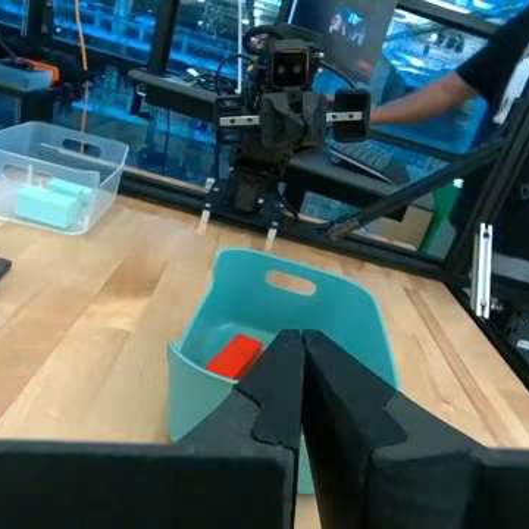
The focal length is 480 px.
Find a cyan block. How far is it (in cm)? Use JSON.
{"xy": [44, 206], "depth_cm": 55.6}
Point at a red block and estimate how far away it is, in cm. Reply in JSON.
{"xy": [234, 359], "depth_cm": 39.6}
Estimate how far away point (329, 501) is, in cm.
7.8
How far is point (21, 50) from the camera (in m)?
2.087
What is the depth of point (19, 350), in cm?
35.9
